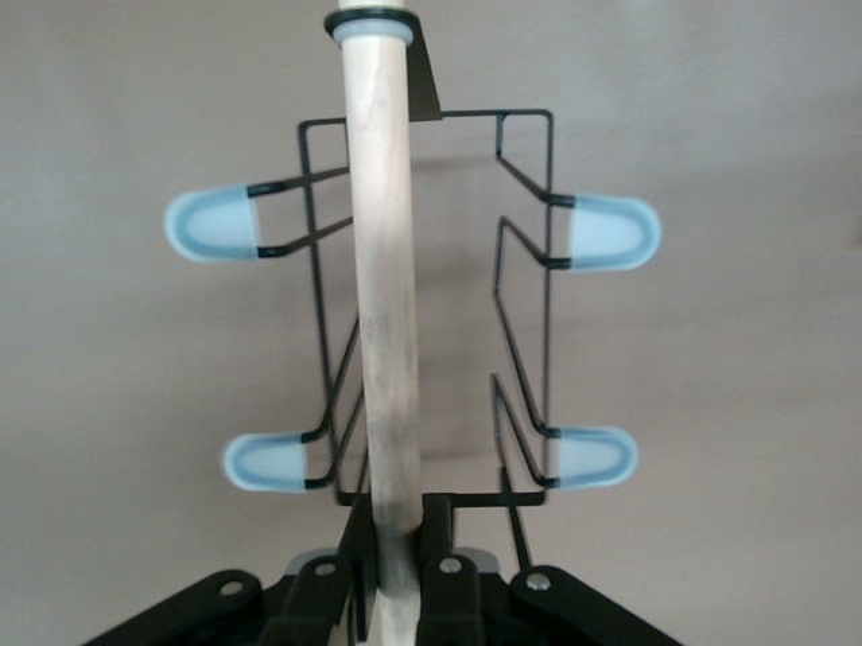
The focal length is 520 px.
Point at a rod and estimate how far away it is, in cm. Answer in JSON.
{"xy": [375, 59], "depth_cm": 10.8}
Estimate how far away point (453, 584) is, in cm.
11.1
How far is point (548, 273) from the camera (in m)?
0.39
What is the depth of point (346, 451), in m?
0.46
